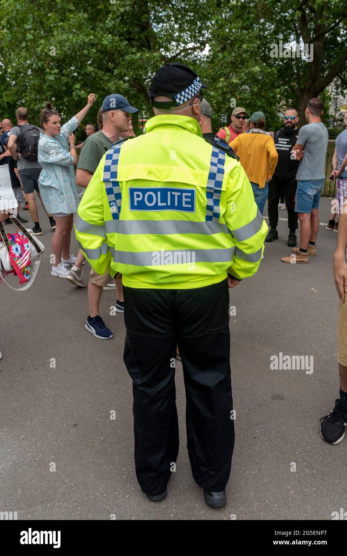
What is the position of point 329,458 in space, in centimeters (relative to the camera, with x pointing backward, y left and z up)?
(-260, -89, -103)

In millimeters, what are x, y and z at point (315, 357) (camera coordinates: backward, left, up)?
(-3707, -1157, -651)

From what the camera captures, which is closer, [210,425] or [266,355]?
[210,425]

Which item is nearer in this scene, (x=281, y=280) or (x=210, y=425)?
(x=210, y=425)

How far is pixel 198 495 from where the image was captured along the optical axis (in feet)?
7.76

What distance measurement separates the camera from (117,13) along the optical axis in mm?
11695

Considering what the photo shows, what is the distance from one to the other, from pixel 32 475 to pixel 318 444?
65.3 inches

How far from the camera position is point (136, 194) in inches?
77.0

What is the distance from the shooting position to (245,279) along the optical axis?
5512 mm

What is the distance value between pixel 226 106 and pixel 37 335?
30.1 feet

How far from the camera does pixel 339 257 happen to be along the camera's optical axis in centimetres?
247

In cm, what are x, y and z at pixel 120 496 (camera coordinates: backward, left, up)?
(-237, 28, -114)

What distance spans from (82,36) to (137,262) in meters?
11.3

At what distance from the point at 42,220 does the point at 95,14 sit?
7378mm

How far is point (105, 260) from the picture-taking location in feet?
7.70

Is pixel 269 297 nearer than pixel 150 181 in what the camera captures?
No

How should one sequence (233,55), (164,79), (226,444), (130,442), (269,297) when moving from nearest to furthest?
(164,79) → (226,444) → (130,442) → (269,297) → (233,55)

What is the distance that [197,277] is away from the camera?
201 centimetres

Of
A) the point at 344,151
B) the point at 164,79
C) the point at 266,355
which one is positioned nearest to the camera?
the point at 164,79

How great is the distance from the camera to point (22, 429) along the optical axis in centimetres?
291

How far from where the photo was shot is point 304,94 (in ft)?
52.5

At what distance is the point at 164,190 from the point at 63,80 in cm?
1155

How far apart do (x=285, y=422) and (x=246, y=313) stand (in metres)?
1.79
